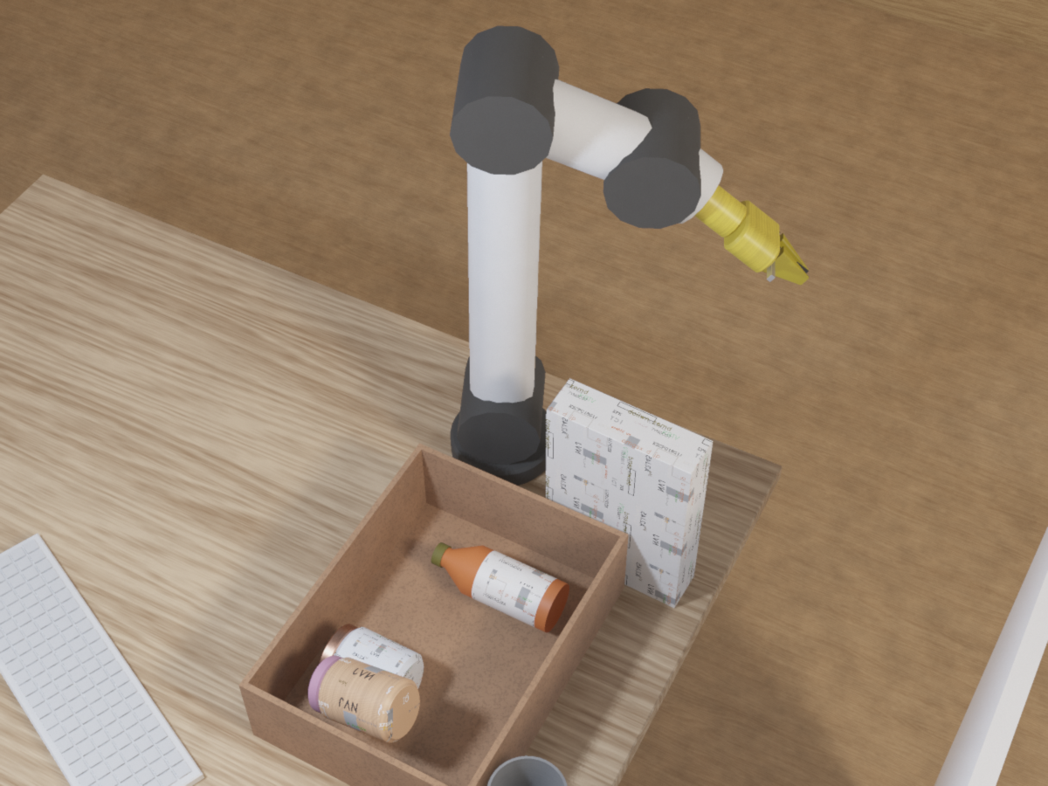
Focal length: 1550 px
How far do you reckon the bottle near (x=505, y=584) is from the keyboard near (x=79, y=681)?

2 ft

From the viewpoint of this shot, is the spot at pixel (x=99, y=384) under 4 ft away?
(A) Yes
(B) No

B

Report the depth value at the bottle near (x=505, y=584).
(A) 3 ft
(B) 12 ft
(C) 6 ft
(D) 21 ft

C

